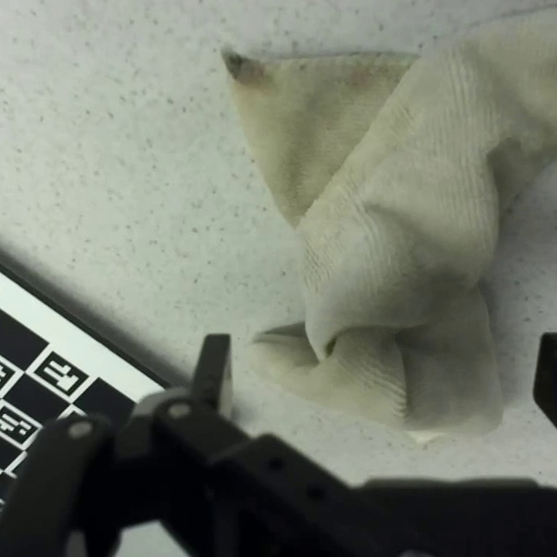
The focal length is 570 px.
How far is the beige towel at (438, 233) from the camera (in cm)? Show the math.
True size ≈ 14.4 cm
Edges: (420, 55), (459, 435)
Size in pixels = √((459 - 420)² + (435 - 55)²) = 382 px
Distance = focal length · true size / size in pixels = 570 · 14.4 / 382 = 21.5 cm
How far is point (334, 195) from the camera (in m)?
0.232
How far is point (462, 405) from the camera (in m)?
0.214
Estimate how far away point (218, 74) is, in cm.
21.9
